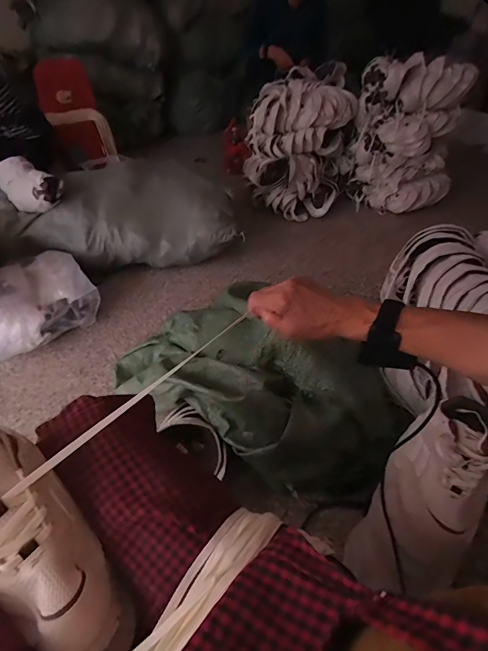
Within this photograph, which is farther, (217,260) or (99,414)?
(217,260)

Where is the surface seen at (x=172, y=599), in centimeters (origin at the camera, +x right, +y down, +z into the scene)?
(-6.5, 24.9, 36.2)

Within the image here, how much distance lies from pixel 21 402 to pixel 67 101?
1711 millimetres

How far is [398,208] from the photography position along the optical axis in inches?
64.76

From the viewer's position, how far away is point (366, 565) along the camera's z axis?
0.664m

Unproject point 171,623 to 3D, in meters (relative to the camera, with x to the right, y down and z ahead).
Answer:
(-0.063, 0.257, 0.345)

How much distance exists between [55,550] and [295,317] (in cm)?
34.6

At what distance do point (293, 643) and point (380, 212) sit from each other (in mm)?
1671

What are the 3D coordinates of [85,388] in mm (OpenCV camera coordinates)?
(-430, 168, 1065)

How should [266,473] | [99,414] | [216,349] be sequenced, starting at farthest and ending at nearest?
[216,349], [266,473], [99,414]

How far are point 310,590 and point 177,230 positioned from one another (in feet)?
4.076

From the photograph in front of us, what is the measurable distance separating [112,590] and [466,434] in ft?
1.851

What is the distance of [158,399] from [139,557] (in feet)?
1.545

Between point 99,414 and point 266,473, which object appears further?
point 266,473

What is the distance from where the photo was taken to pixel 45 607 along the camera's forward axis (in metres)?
0.349

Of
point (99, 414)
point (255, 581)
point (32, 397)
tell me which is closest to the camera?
point (255, 581)

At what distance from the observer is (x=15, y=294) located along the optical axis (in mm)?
1157

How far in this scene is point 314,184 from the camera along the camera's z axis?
1.634m

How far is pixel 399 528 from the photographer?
624 mm

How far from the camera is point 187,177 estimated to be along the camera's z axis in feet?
4.568

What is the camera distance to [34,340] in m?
1.100

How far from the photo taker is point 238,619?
287 mm
